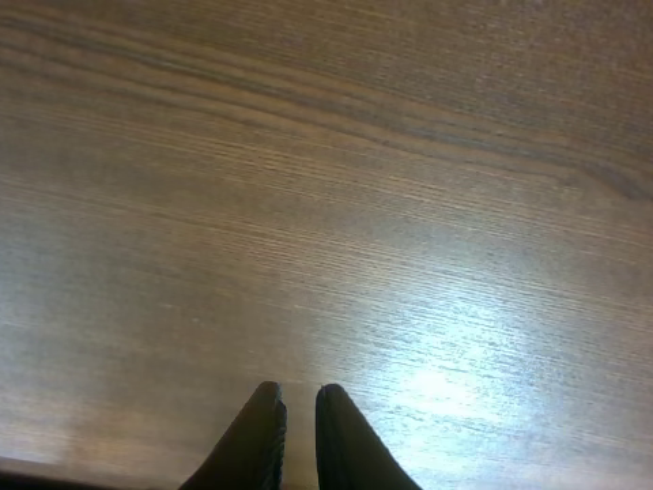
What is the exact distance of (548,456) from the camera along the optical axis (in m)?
0.364

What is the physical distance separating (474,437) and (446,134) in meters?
0.237

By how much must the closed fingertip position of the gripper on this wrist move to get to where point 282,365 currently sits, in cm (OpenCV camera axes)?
(-2.6, 5.4, 22.7)

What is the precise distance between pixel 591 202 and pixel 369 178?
0.469 ft

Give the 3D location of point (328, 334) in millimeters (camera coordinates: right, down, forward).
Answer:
(1, 63, 315)

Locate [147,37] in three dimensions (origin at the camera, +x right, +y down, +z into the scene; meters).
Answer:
(-0.102, -0.118, 0.243)

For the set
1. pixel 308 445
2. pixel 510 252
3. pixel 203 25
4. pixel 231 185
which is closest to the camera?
pixel 203 25

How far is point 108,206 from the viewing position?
0.275 m

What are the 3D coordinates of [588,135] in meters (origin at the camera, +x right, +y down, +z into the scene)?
(0.158, -0.066, 0.276)

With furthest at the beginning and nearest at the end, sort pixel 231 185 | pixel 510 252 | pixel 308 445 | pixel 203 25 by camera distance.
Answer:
pixel 308 445
pixel 510 252
pixel 231 185
pixel 203 25

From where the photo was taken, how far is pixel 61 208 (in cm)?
27.4

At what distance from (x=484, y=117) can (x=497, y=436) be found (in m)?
0.244

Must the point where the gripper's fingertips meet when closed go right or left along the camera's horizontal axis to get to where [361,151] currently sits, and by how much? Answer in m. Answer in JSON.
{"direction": "right", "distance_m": 0.027}

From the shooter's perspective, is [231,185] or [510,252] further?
[510,252]

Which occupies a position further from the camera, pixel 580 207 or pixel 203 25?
pixel 580 207

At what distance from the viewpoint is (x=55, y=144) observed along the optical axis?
0.853ft

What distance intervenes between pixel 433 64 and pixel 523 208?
108 millimetres

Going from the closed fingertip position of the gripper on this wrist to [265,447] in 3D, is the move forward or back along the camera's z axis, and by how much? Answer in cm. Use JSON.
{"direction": "back", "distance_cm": 2.9}

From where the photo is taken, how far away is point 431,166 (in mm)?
277

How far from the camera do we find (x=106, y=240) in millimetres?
282

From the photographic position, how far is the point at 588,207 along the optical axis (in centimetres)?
29.2

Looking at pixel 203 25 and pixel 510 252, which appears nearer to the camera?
pixel 203 25

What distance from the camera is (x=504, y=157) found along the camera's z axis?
0.278m

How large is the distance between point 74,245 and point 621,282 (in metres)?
0.370

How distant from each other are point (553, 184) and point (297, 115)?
0.544 feet

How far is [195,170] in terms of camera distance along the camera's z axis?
270 mm

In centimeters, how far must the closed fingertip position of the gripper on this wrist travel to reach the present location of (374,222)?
20.3
